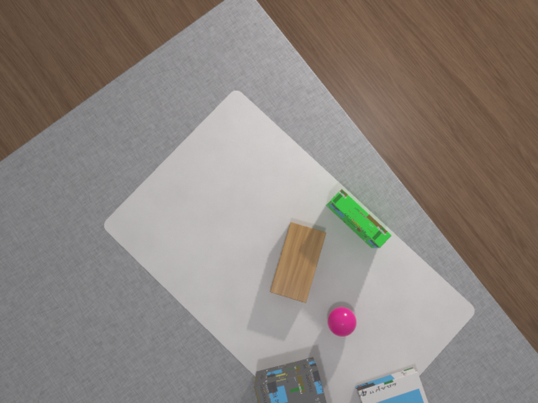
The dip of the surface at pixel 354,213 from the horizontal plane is 0 degrees.
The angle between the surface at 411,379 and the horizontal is 1 degree.
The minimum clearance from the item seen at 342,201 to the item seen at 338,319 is 9.8 cm.
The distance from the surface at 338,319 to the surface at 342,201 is 17.1 cm.
